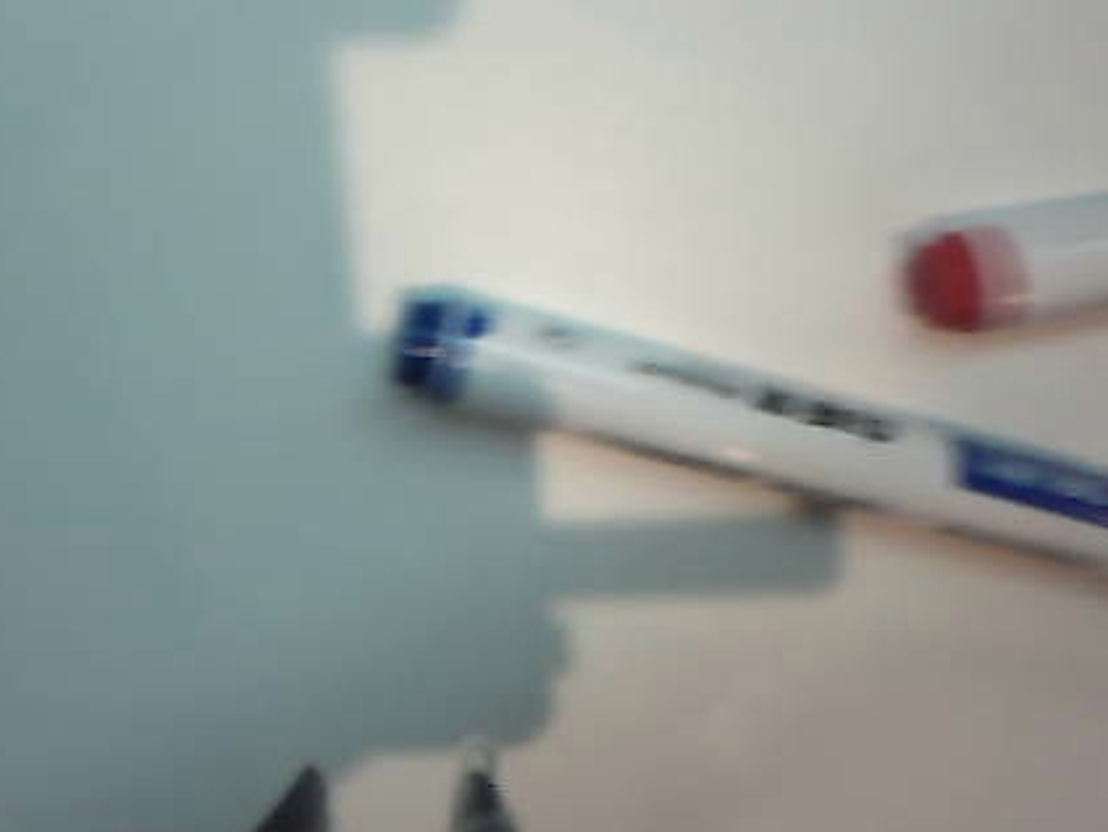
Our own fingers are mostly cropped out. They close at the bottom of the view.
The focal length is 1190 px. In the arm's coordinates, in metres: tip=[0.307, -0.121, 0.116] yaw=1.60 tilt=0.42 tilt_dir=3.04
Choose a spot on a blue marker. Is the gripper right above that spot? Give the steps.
Blue marker: at (831, 455)
Going straight down, the gripper lands at: (416, 539)
Error right in the picture: about 0.058 m
Error up in the picture: about 0.016 m
Picture right, in the arm's axes = (cos(yaw), sin(yaw)) = (cos(1.60), sin(1.60)) = (-0.029, 1.000)
Picture up, in the arm's axes = (-sin(yaw), cos(yaw)) = (-1.000, -0.029)
Move = error right * picture right + error up * picture up = 0.058 * (-0.029, 1.000) + 0.016 * (-1.000, -0.029) = (-0.018, 0.058) m
Target = tip + move = (0.307, -0.121) + (-0.018, 0.058) = (0.289, -0.063) m
Length of the move = sqrt((-0.018)^2 + 0.058^2) = 0.061 m
Lined up (within 0.02 m)? 0.061 >= 0.02, so no
